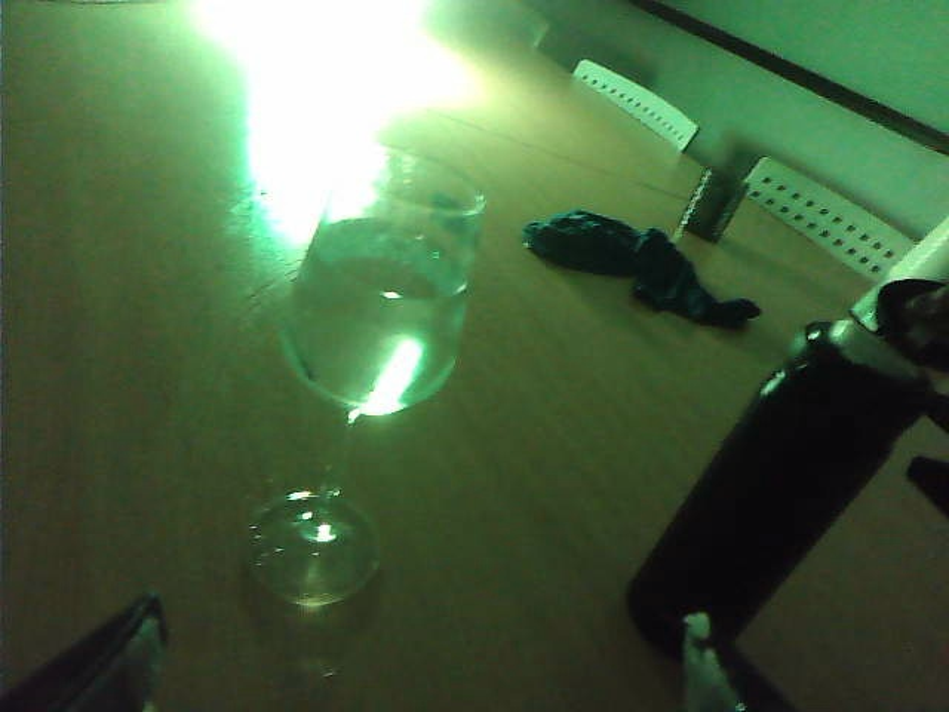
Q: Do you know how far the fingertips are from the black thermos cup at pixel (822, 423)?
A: ~0.260 metres
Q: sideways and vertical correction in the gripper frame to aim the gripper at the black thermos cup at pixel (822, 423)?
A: 0.157 metres right, 0.092 metres down
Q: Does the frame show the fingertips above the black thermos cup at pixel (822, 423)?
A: no
